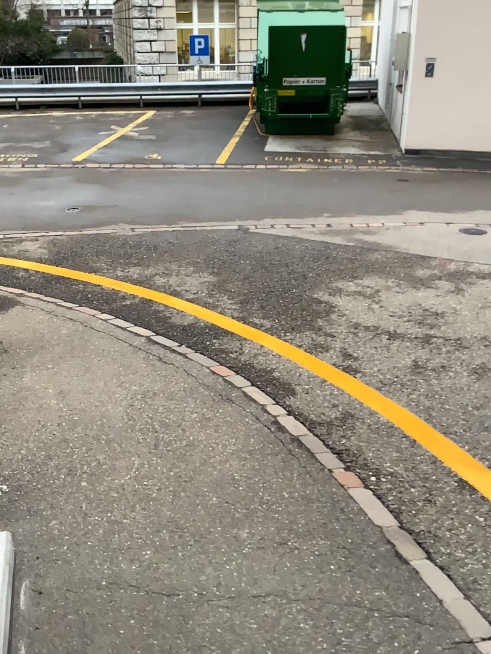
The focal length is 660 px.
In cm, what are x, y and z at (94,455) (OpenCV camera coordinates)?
(-75, 63, 328)

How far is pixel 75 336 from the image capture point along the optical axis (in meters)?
4.61

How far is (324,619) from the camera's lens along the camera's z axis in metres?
2.38

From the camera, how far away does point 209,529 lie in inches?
110

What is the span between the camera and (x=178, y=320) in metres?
4.89

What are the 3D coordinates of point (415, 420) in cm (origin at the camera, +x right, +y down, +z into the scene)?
(91, 50, 356)

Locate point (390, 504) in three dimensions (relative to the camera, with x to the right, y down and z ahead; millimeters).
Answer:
(642, 787, 2974)

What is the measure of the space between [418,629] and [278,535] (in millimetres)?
661

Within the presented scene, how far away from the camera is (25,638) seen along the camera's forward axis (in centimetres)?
230

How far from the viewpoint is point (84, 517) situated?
2.86m

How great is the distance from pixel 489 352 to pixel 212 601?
2.80m

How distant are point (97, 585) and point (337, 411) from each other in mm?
1710

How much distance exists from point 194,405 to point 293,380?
0.68m

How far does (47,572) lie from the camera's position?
256 cm

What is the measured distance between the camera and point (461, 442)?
11.3 feet

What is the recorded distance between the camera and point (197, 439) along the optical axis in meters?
3.44

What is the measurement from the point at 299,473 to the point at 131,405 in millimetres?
1096
